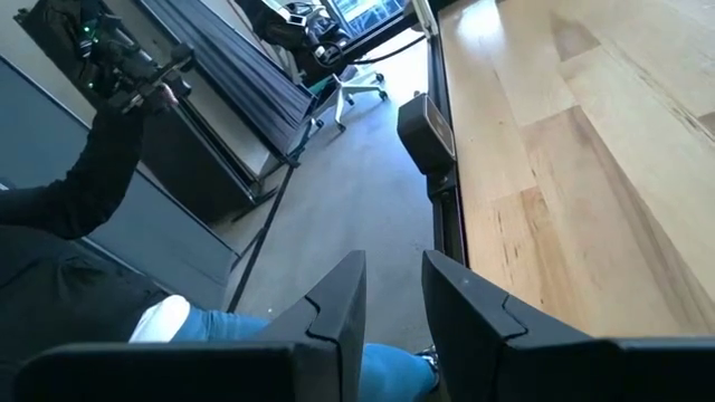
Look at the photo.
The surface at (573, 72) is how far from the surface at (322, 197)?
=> Straight line: 1935 millimeters.
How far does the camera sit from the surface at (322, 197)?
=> Estimated at 2177 millimeters.
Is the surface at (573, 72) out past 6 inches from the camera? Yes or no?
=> yes
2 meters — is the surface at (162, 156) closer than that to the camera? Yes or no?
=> no
